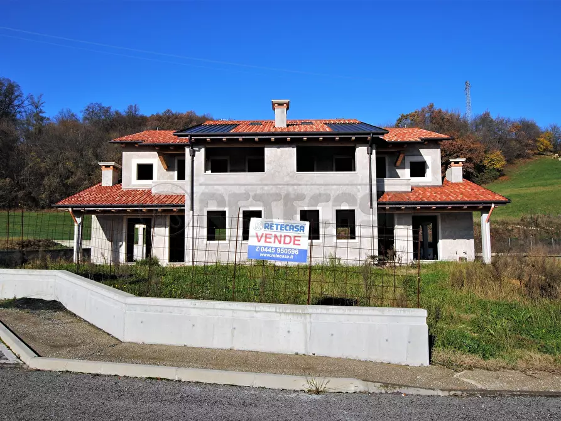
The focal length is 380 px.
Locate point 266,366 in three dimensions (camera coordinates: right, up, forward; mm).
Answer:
(-214, -2299, 5609)

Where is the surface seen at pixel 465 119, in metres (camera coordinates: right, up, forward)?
(28.16, 13.93, 57.84)

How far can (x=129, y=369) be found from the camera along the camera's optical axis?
5363 mm

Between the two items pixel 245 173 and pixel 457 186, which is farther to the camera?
pixel 457 186

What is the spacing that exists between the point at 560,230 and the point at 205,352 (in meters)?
34.5

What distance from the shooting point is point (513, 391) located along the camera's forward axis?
509 cm

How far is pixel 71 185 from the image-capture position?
41.3m

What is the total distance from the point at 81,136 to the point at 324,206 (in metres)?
42.2

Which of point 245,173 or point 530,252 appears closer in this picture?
point 530,252

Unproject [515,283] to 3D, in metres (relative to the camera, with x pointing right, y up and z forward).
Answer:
(6.39, -1.99, 10.32)

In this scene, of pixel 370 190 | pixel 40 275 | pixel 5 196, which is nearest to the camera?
pixel 40 275

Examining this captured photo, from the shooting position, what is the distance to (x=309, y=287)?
654cm

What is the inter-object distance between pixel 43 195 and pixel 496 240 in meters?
42.7

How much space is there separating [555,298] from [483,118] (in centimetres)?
6177

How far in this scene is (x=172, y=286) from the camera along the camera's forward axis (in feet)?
30.5

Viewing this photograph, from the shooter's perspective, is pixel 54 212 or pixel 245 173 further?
pixel 54 212

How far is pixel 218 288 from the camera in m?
8.64

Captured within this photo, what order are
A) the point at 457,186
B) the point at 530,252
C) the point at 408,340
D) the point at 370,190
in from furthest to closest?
the point at 457,186
the point at 370,190
the point at 530,252
the point at 408,340

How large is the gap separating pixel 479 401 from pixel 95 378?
5094mm

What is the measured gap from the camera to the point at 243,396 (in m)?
4.78

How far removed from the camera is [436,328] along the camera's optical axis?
24.6ft

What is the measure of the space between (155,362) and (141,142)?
1562 cm

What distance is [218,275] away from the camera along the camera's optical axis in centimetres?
1035
